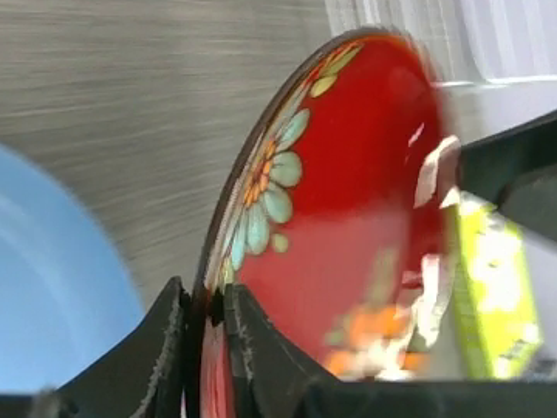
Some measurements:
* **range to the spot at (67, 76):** 271 mm.
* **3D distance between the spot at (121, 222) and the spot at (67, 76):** 71 mm.
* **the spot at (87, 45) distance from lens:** 283 mm.
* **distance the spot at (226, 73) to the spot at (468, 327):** 336 mm.
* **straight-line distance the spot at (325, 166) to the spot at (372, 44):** 40 mm.
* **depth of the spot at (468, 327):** 559 mm.
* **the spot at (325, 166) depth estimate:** 191 mm.
